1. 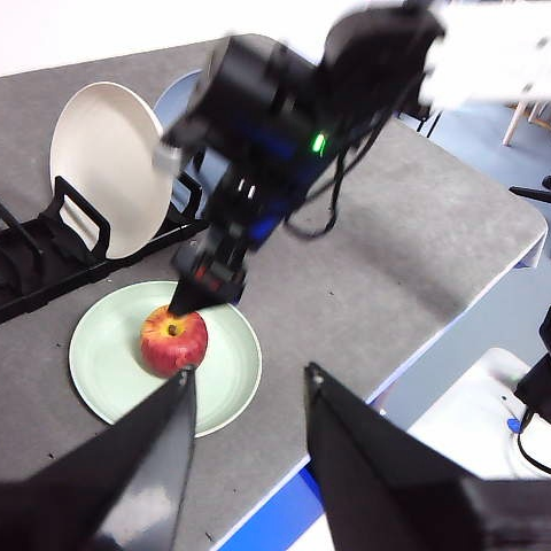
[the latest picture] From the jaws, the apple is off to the left as seen in the photo.
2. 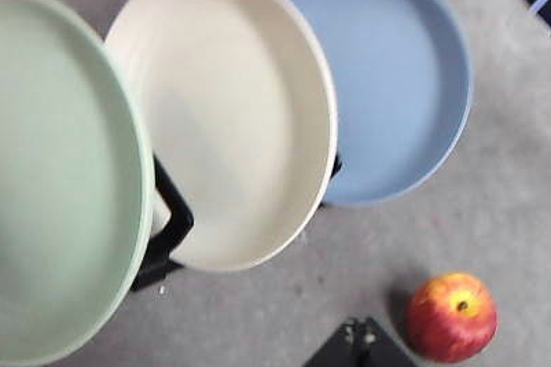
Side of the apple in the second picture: right.
